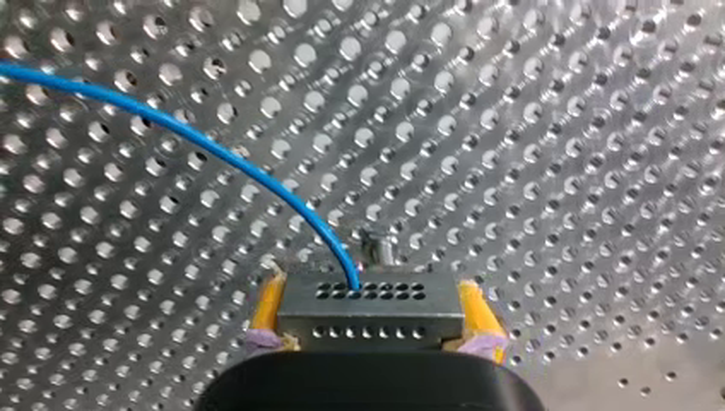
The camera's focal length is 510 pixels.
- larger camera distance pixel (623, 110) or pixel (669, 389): Pixel (669, 389)
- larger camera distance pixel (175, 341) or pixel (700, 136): Pixel (175, 341)
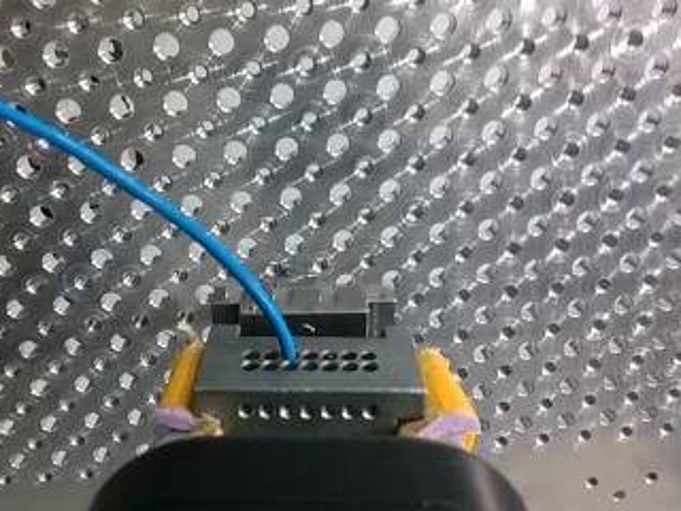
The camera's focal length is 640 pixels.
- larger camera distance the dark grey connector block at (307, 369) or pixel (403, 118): Pixel (403, 118)
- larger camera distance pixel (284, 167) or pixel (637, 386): Pixel (637, 386)
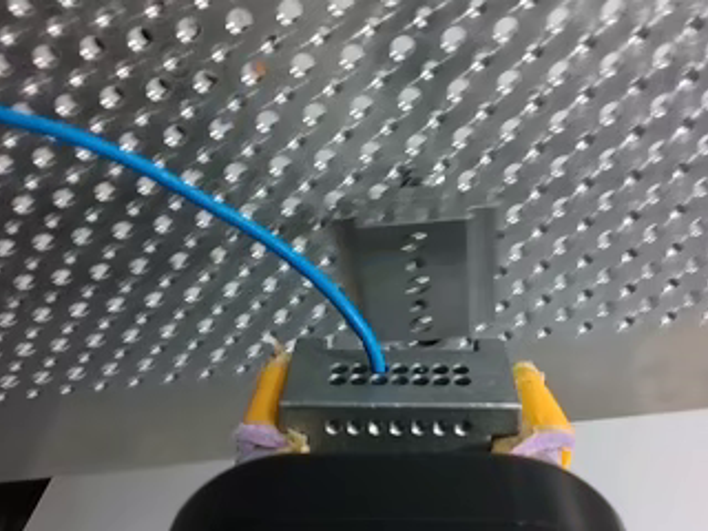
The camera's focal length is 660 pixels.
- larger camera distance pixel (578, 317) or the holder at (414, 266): Pixel (578, 317)
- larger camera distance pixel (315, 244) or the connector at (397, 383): Pixel (315, 244)
